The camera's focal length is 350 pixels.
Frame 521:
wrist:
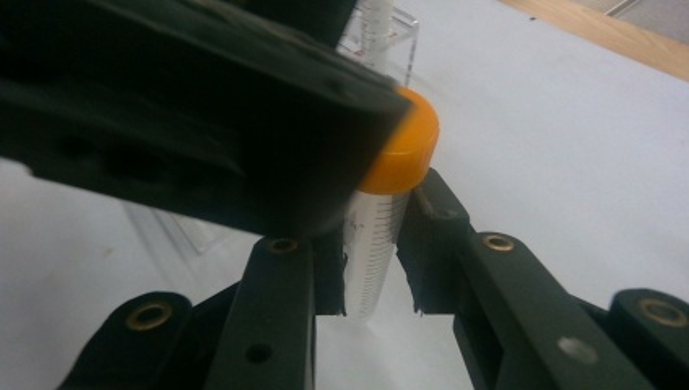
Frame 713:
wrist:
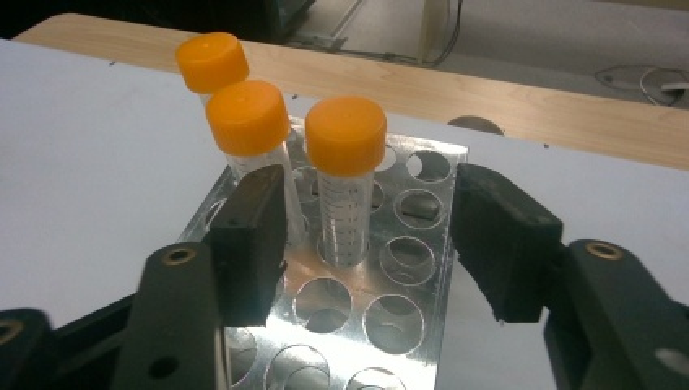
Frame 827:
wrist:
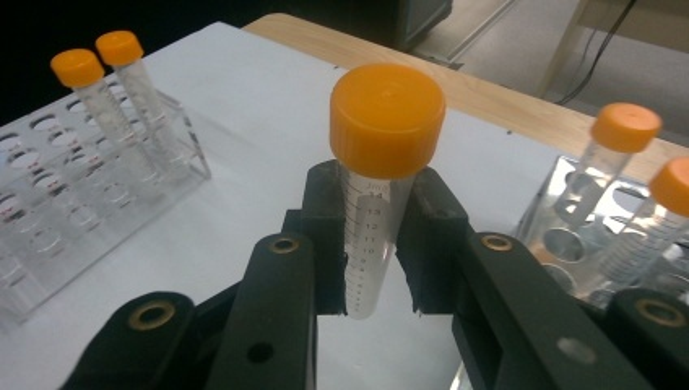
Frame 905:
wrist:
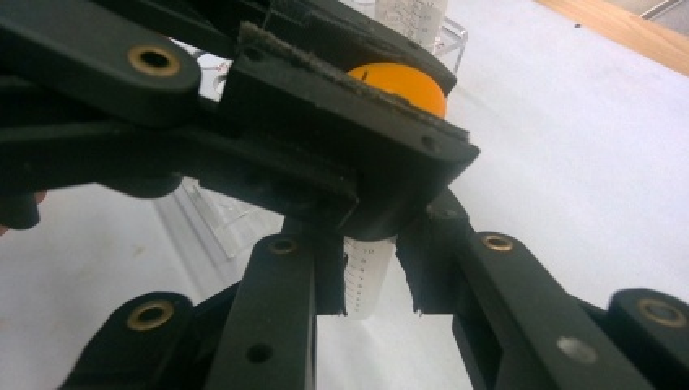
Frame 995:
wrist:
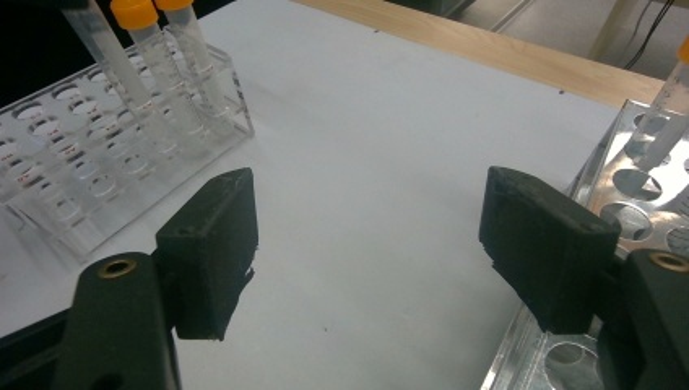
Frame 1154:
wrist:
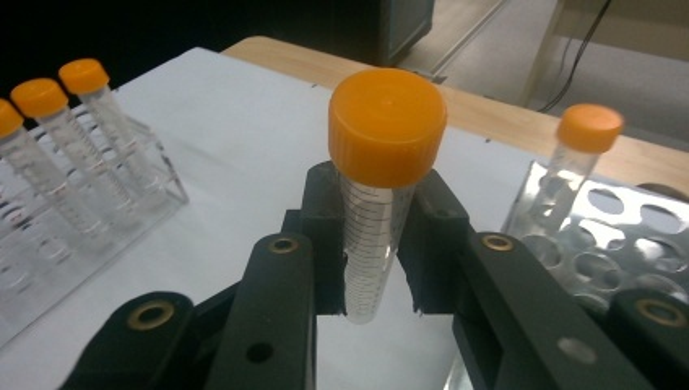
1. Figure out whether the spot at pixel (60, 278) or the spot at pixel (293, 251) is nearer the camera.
the spot at pixel (293, 251)
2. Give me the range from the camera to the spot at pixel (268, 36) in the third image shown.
around 493 mm
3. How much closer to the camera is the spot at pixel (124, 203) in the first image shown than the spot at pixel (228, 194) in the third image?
76 mm
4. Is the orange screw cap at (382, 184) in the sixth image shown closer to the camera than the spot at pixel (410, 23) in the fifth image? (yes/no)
yes
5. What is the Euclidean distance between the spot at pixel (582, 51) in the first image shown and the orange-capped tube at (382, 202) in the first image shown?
around 316 mm
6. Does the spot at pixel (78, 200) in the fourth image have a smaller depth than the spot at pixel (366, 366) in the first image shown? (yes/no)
no
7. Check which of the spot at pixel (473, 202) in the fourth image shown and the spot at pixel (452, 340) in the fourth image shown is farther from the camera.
the spot at pixel (473, 202) in the fourth image shown
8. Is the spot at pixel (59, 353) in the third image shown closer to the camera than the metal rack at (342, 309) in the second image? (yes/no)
no
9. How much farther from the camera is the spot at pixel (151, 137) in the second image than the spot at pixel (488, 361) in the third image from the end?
214 mm
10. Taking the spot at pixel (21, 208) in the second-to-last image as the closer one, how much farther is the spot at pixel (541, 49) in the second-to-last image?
around 202 mm
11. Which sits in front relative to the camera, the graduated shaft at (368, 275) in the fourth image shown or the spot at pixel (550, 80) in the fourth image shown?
the graduated shaft at (368, 275) in the fourth image shown
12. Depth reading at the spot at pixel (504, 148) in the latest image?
around 320 mm
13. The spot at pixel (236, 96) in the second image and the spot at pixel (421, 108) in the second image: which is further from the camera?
the spot at pixel (421, 108) in the second image
